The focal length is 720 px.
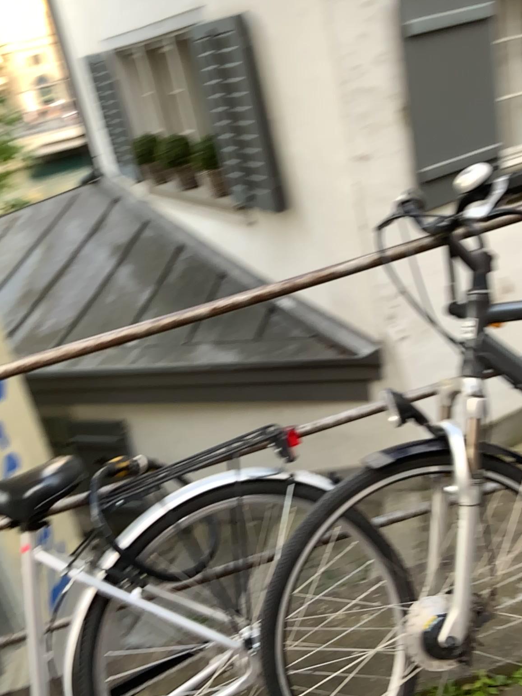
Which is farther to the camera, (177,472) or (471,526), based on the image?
(177,472)

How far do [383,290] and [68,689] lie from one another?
3250 millimetres

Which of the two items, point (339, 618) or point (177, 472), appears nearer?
point (177, 472)

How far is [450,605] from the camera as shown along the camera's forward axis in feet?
4.48

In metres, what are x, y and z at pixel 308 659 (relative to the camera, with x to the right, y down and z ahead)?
(0.11, 0.71, 1.65)

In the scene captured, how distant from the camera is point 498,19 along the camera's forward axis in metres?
4.25

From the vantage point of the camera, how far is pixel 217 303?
1386 mm

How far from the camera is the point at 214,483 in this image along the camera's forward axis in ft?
4.75

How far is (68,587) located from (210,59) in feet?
13.8

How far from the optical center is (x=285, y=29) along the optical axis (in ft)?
13.6

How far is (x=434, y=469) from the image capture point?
1.38 m

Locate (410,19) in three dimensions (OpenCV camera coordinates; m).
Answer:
(0.81, -1.79, 3.92)

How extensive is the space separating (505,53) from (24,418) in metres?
3.52

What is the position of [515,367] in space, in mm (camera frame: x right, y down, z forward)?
(483, 38, 1363)

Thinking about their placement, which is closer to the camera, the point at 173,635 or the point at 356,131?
the point at 173,635

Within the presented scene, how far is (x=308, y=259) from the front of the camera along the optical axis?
4.94m

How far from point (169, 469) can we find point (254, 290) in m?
0.39

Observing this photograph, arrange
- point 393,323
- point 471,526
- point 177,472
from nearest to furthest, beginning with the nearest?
point 471,526 < point 177,472 < point 393,323

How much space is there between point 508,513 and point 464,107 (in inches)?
121

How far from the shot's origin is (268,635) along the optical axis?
135 centimetres

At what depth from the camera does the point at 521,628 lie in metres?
1.68

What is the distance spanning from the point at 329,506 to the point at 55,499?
57cm

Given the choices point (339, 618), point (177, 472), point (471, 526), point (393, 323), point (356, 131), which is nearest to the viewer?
point (471, 526)
